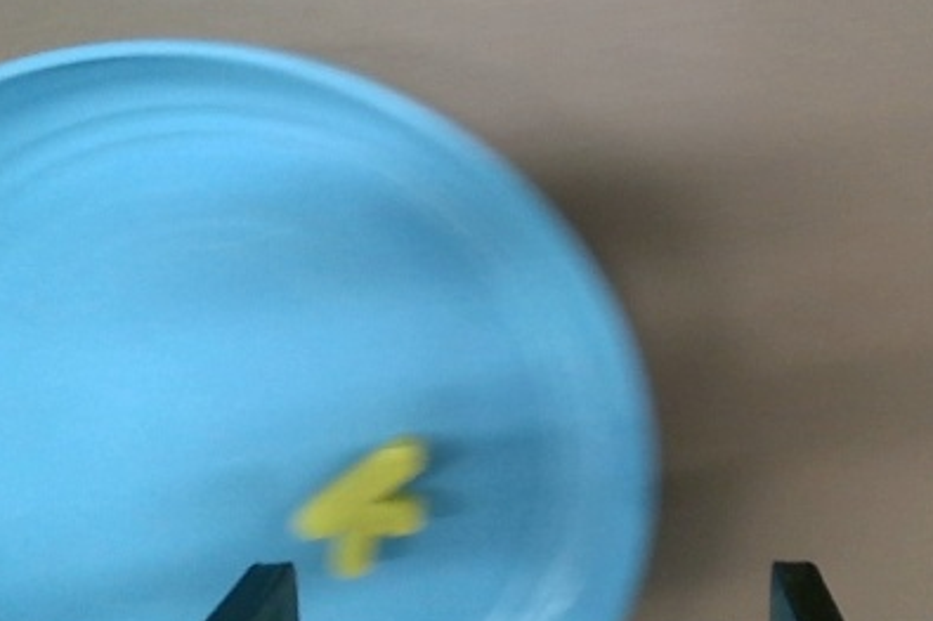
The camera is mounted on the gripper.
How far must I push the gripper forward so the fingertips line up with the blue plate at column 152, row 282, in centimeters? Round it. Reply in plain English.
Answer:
The fingertips would come level with the blue plate at column 152, row 282 after a forward move of 5 centimeters.
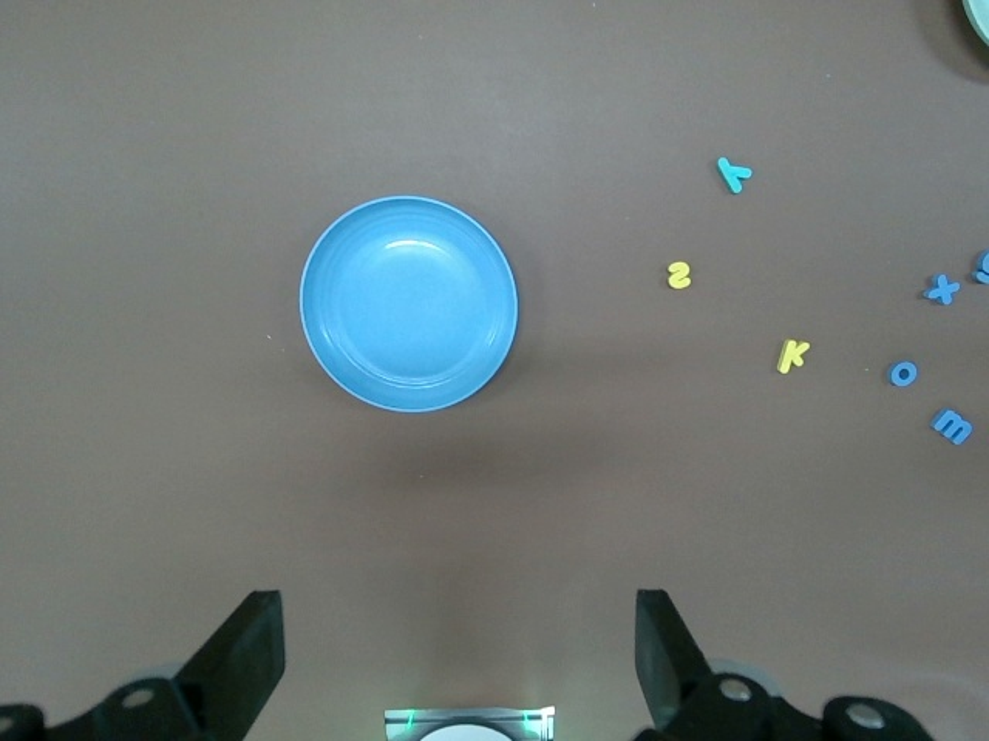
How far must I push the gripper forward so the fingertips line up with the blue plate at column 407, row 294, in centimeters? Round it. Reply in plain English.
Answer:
The fingertips would come level with the blue plate at column 407, row 294 after a forward move of 40 centimeters.
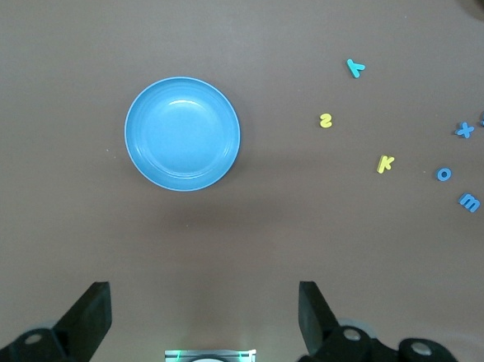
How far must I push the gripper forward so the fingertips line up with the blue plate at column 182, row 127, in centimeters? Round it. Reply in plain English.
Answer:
The fingertips would come level with the blue plate at column 182, row 127 after a forward move of 41 centimeters.
